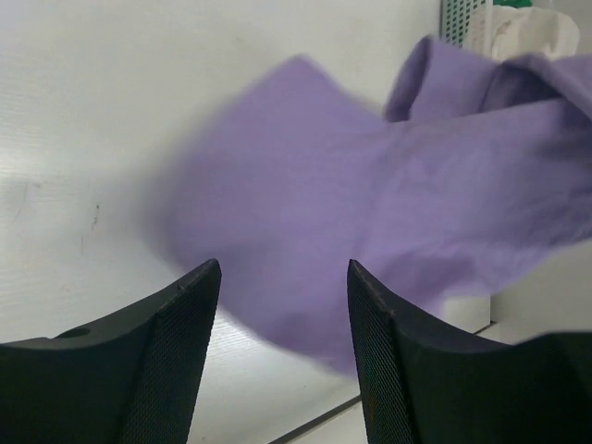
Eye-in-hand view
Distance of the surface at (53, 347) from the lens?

Roughly 6.0 centimetres from the viewpoint.

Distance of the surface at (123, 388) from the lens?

Roughly 6.7 centimetres from the viewpoint.

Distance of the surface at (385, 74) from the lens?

Roughly 55.0 centimetres from the viewpoint.

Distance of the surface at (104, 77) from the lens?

Roughly 31.7 centimetres from the viewpoint.

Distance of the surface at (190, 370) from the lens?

Roughly 10.9 centimetres from the viewpoint.

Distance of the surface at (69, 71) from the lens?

Roughly 30.1 centimetres from the viewpoint.

